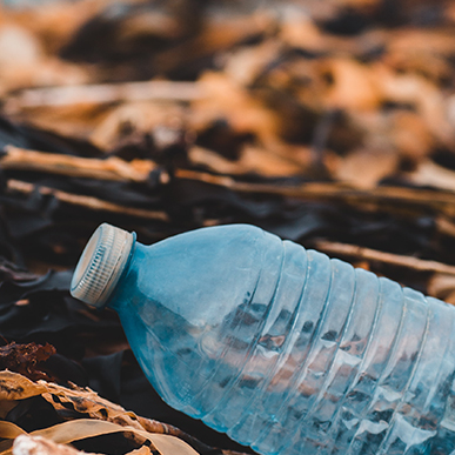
- Need the ribbed bottle cap near (101,265)'s length. [centimetres] Number only.
= 2.8
